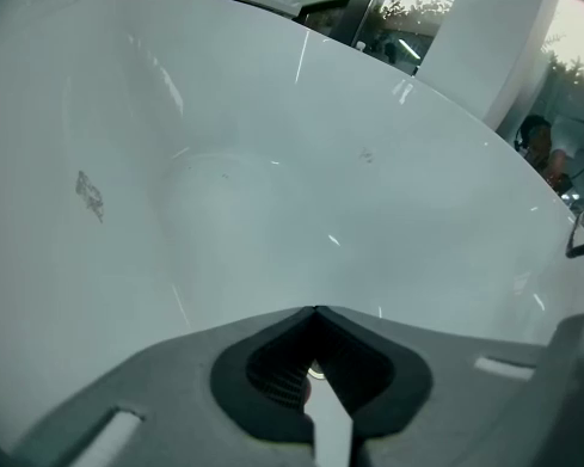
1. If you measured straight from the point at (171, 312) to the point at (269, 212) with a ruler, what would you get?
326 mm
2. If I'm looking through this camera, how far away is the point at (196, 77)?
446 mm
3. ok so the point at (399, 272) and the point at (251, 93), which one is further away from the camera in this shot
The point at (251, 93)
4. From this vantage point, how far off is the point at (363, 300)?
373 mm
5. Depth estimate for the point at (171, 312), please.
282 mm
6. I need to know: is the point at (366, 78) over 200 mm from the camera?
Yes
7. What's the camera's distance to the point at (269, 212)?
493 mm
